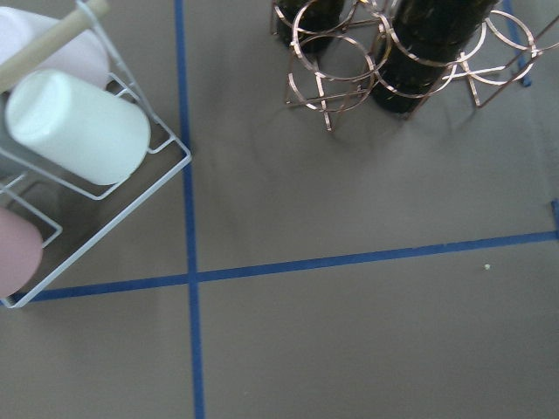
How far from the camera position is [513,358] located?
41.3cm

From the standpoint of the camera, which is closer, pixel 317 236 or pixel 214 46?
pixel 317 236

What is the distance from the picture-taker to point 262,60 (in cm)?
46.5

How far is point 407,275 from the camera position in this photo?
424 mm

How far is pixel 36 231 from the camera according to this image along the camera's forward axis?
0.357 metres

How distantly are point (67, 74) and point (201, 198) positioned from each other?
7.16 inches

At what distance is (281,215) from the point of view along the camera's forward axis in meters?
0.431

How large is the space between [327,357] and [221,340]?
0.348 ft

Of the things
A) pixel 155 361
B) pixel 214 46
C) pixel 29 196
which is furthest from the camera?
pixel 214 46

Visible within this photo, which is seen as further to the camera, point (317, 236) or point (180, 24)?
point (180, 24)

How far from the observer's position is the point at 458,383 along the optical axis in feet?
1.329

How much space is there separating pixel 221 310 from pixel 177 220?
0.103 metres

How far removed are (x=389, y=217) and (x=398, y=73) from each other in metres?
0.147

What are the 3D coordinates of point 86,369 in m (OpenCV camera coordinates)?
(-0.185, 0.152, 0.390)

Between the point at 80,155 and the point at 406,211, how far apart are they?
0.318m

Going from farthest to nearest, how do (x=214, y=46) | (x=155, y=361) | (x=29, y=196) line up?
(x=214, y=46)
(x=29, y=196)
(x=155, y=361)

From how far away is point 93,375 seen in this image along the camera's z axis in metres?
0.389

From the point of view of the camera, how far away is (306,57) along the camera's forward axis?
0.470 m

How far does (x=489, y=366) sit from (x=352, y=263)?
17.1 centimetres

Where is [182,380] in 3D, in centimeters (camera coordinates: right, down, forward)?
(-9.4, 16.3, 39.2)

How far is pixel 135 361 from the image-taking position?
0.394m

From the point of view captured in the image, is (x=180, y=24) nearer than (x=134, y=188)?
No

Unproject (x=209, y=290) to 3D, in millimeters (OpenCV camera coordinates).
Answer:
(-72, 79, 411)
